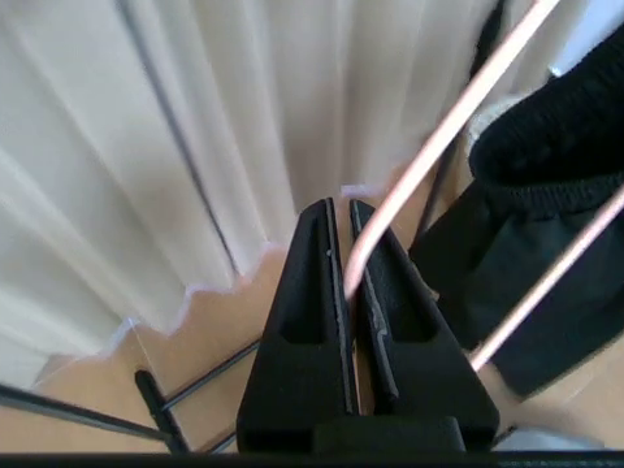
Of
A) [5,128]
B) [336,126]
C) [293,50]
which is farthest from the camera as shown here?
[336,126]

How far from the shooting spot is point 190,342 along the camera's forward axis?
1172 mm

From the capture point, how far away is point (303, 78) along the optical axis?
826 millimetres

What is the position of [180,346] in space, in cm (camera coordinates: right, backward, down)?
(-36.5, -116.8, 31.0)

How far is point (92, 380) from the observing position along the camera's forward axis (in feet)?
3.699

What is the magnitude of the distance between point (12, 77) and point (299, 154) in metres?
0.589

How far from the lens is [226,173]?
0.883 meters

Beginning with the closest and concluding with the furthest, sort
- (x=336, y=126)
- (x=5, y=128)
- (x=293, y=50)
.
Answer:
(x=5, y=128) → (x=293, y=50) → (x=336, y=126)

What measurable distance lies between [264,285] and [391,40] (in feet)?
2.418

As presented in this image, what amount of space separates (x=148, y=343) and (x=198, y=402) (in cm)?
22.3

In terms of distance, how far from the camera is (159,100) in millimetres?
675

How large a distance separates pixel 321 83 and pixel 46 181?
531 mm

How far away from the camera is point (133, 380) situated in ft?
3.680

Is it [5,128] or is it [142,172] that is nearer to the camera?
[5,128]

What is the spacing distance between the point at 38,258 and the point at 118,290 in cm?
20.7

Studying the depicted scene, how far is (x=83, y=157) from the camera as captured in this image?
0.672m

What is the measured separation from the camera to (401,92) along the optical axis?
1.039m

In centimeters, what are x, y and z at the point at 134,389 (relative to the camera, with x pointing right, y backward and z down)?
(-46.7, -110.8, 40.9)

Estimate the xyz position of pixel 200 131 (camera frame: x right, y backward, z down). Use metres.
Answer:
(-0.201, -0.766, -0.185)

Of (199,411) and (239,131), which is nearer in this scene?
(239,131)

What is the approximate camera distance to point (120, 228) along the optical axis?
0.819m

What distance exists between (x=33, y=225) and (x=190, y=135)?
301mm

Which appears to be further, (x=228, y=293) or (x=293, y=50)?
(x=228, y=293)
